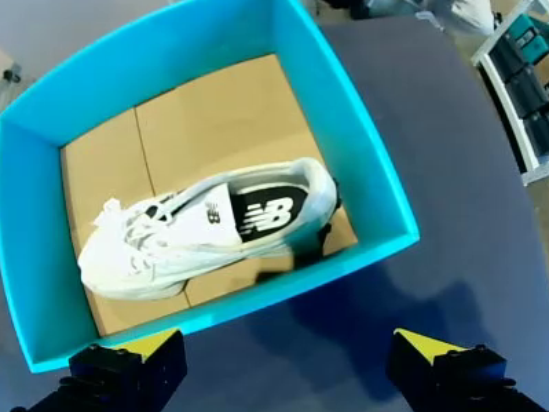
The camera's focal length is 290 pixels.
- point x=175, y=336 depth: 102mm.
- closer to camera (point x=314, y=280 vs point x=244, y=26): Point x=314, y=280.
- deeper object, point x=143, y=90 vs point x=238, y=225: Point x=143, y=90.
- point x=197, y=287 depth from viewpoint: 318mm.
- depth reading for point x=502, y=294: 311mm.
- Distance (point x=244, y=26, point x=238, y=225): 238mm.
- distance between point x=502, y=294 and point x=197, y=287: 423mm.
